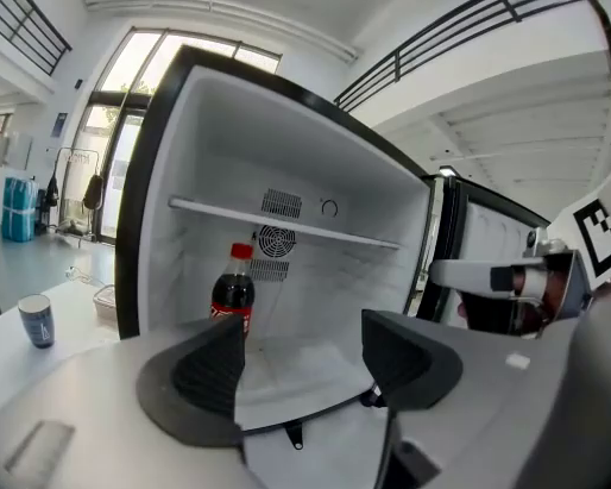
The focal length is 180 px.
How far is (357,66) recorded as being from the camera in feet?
7.907

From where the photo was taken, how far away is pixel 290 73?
95.97 inches

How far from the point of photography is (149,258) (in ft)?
0.376

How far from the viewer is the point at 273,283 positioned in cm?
39.4

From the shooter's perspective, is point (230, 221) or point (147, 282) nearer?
point (147, 282)

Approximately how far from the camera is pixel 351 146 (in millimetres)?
197

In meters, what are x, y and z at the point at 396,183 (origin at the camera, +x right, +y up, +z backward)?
(0.159, 0.103, -0.282)

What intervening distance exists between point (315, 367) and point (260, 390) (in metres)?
0.133

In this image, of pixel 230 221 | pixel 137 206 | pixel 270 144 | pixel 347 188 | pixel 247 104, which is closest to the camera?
pixel 137 206

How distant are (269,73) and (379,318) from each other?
0.206 metres

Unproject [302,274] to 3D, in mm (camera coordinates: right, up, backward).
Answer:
(-7, -70, -421)

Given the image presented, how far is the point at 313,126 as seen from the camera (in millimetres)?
167

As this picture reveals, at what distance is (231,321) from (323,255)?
0.373 meters

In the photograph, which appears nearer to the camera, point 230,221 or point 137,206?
point 137,206

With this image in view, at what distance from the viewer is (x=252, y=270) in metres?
0.365

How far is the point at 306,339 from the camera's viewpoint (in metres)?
0.446

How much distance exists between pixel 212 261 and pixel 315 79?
3.912 meters

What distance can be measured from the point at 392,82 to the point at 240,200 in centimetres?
252.7

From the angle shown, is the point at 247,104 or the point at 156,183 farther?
the point at 247,104

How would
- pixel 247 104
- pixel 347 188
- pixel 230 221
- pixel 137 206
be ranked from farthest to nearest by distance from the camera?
1. pixel 347 188
2. pixel 230 221
3. pixel 247 104
4. pixel 137 206

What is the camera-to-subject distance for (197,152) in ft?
0.662

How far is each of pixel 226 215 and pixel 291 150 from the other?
0.140 m

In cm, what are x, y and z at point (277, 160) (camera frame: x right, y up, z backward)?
(-4.8, 14.4, -28.3)
